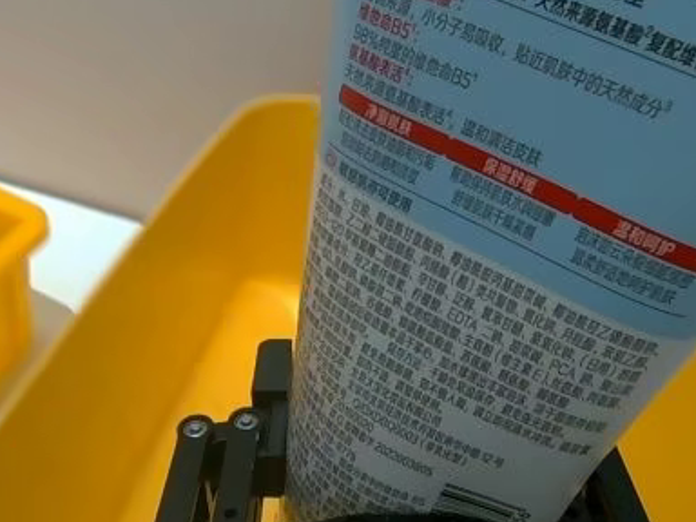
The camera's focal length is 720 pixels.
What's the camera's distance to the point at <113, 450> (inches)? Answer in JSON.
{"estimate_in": 10.2}
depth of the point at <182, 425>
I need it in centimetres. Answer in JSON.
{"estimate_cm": 15.1}
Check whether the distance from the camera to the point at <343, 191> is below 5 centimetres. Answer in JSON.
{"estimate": false}
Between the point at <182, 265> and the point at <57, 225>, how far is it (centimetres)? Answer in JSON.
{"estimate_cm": 16.4}
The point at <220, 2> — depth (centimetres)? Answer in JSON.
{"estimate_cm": 33.7}
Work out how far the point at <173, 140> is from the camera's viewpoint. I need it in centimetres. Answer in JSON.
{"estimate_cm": 39.1}
